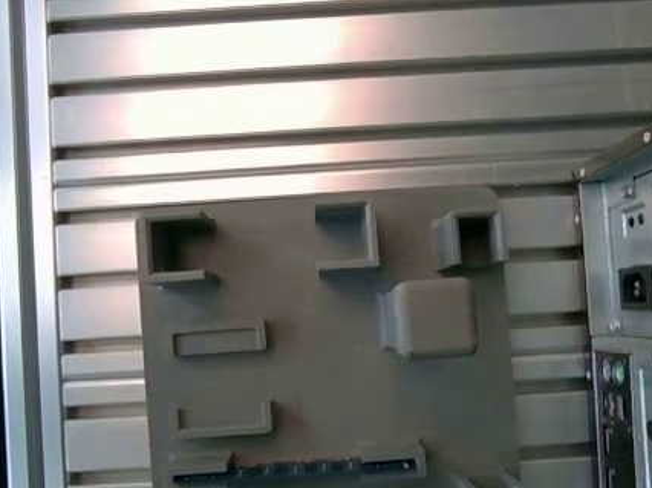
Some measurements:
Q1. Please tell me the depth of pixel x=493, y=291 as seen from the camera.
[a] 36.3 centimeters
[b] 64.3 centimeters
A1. a

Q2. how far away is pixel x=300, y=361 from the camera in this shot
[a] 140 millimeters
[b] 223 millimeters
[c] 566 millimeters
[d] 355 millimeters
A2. d

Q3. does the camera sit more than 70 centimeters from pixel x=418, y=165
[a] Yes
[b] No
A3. b

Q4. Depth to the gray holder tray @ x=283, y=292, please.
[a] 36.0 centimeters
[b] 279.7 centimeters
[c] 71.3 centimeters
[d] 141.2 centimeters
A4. a

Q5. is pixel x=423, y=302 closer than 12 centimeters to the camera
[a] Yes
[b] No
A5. b

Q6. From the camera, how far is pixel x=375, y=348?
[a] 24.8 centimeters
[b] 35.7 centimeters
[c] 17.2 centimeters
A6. b

